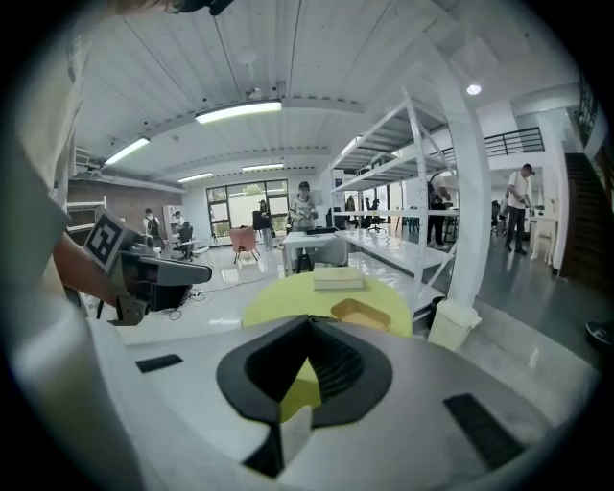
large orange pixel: Can't see any large orange.
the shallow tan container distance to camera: 0.44 m.
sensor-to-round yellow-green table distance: 0.54 m.
